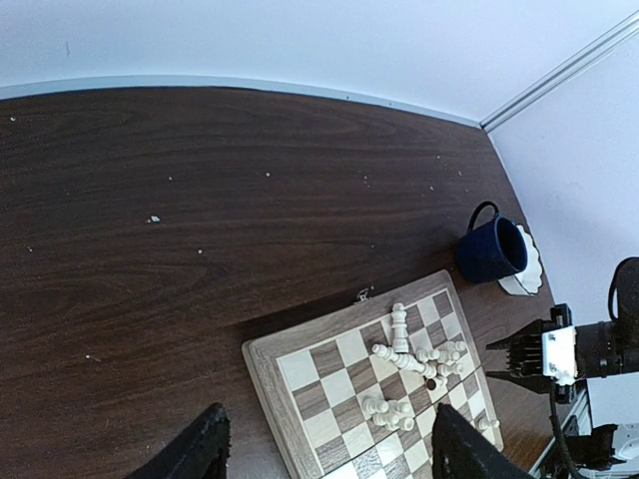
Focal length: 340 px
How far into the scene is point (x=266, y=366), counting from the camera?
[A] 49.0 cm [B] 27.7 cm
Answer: [B]
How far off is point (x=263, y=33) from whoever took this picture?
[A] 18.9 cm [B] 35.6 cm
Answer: [B]
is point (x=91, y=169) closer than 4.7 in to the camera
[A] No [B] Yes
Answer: [A]
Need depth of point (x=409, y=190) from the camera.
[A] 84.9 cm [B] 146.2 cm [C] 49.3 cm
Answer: [C]
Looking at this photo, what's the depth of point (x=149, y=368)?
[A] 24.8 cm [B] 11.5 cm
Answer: [A]
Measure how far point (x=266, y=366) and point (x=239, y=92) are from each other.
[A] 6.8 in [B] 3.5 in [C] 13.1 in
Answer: [C]
